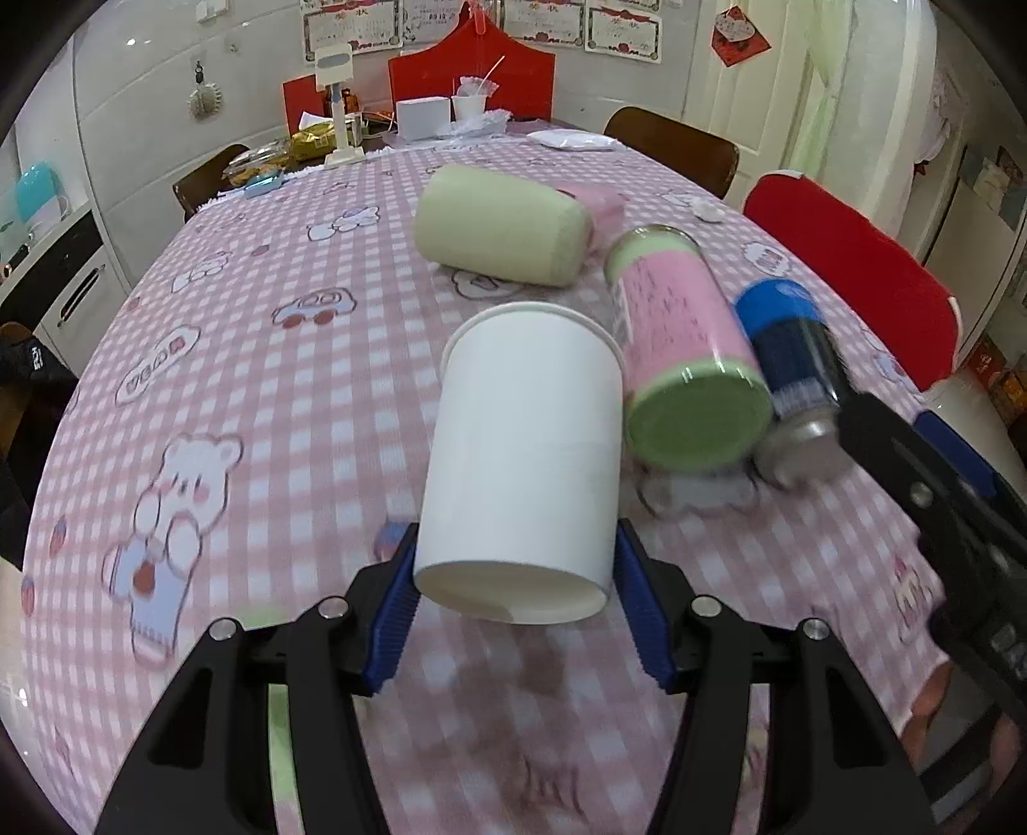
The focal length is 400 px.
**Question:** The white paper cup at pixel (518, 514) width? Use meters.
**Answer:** 0.05 m

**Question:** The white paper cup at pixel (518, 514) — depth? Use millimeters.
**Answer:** 87 mm

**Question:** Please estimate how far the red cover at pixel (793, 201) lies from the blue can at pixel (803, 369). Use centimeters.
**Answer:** 59 cm

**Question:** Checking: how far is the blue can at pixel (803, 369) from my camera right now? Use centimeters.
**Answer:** 14 cm

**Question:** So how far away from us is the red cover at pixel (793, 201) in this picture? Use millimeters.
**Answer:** 465 mm

